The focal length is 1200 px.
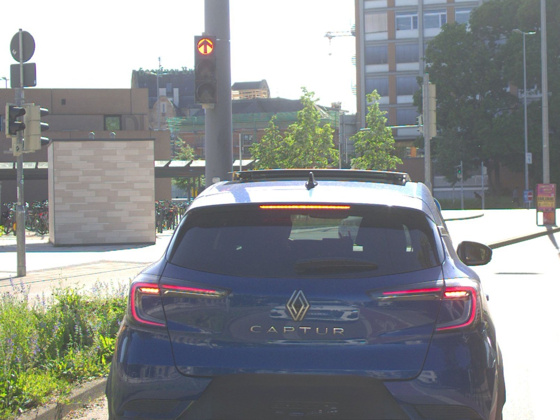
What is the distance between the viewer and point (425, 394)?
4.90m

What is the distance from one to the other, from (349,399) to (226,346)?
0.56 meters

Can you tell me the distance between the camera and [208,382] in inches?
196

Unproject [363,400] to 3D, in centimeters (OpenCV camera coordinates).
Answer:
(34, 76, 482)

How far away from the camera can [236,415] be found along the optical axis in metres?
4.80

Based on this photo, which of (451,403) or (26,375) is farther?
(26,375)

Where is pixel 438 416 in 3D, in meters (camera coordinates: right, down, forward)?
(0.65, 0.84, 4.91)

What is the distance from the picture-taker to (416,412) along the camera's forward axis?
4880 millimetres

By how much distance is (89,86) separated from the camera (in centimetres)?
6960

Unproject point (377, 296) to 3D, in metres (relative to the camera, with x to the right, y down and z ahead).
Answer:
(0.40, 0.36, 4.96)

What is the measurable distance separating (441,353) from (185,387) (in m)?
1.07

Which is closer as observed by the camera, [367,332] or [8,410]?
[367,332]

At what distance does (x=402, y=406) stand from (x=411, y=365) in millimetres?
169

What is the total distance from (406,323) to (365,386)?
0.31 meters

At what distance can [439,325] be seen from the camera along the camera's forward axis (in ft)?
16.3

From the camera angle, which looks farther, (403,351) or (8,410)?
(8,410)

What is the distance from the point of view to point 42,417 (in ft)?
24.1

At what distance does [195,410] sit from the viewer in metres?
4.99

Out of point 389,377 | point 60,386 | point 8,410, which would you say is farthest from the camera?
point 60,386

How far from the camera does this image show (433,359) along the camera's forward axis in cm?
495

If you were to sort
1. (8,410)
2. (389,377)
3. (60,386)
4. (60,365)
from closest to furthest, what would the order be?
(389,377) → (8,410) → (60,386) → (60,365)

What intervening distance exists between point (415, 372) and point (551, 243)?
25.0m

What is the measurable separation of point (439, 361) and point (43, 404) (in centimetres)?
352
